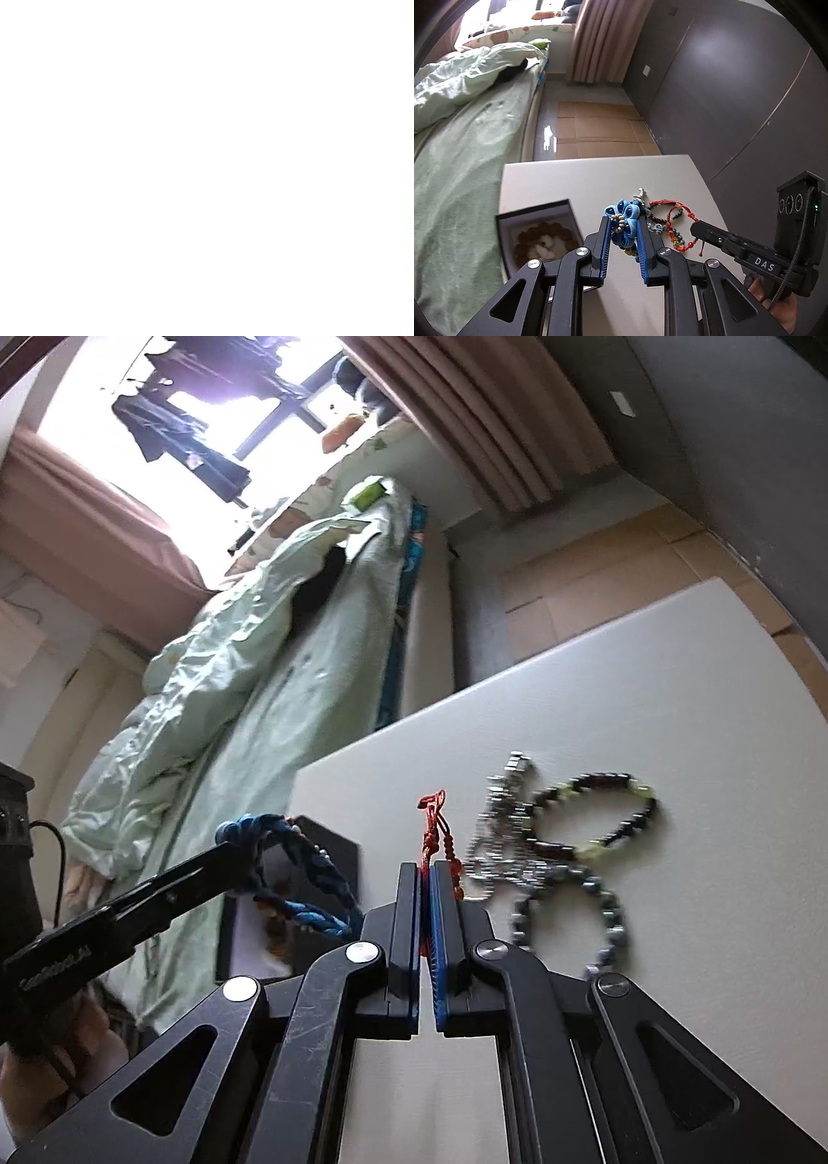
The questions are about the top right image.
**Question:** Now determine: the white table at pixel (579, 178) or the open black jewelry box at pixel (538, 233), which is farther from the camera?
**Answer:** the white table

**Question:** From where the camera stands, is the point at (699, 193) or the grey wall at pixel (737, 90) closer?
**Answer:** the point at (699, 193)

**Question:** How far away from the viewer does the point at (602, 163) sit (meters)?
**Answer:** 0.315 meters

